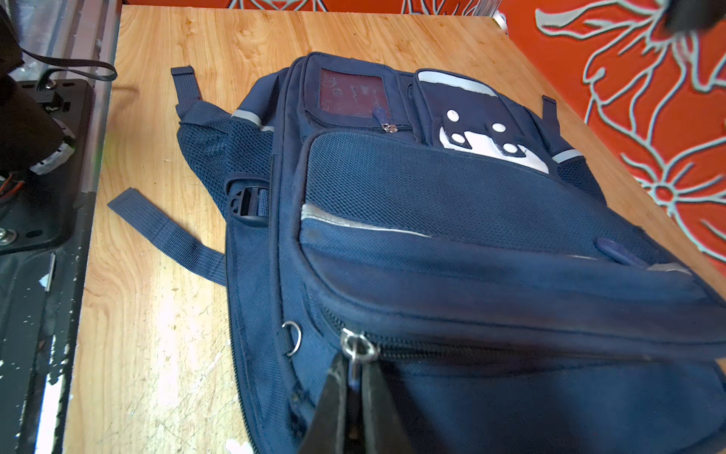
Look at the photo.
Question: Is the camera more than 5 inches away from the small windowed pocket at (x=351, y=92)?
a. No
b. Yes
Answer: b. Yes

Question: Compute the depth of point (x=299, y=18) in camera coordinates.
a. 37.9 inches
b. 17.9 inches
Answer: b. 17.9 inches

Question: For point (x=154, y=356) and point (x=148, y=254), whose distance to the camera is larger?
a. point (x=148, y=254)
b. point (x=154, y=356)
Answer: a. point (x=148, y=254)

Question: What depth would a depth sensor at the camera report for point (x=72, y=369)?
a. 3.4 inches
b. 7.3 inches
Answer: b. 7.3 inches

